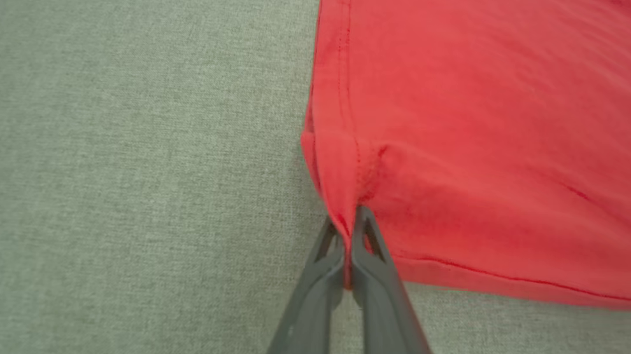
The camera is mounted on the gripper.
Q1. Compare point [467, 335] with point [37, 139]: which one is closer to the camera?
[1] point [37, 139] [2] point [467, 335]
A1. 2

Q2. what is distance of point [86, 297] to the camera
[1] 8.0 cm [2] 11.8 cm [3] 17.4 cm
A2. 2

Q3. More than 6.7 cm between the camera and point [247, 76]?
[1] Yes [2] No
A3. 1

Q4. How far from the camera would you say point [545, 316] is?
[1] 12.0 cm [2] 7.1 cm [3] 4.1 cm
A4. 1

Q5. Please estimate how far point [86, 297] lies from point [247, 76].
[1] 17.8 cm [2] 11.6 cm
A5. 2

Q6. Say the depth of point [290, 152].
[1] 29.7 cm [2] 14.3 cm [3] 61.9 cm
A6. 2

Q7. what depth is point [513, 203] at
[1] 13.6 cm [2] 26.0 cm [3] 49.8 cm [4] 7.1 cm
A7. 1

